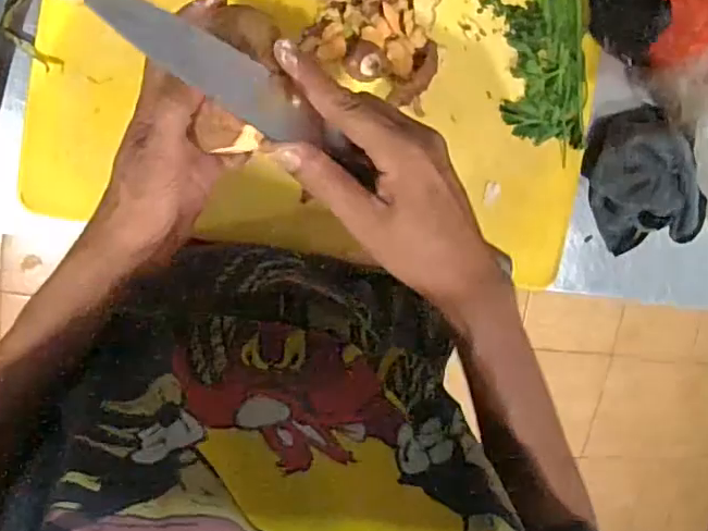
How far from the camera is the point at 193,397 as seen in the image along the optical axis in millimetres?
331

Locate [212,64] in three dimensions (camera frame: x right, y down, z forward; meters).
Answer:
(-0.066, -0.097, 0.305)

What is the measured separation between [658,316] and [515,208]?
4.203ft

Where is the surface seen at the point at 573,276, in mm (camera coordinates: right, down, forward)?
(202, 11, 590)

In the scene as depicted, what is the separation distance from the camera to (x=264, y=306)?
415mm

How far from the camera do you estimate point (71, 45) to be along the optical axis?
0.438m

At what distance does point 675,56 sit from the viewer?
500mm

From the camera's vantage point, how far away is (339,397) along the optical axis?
1.183 feet

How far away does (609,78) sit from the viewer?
0.561 metres

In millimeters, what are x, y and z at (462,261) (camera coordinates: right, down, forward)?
(59, -2, 357)

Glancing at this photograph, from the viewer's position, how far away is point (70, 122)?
0.454m

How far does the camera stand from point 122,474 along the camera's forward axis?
26.8 centimetres

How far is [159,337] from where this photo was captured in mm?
365
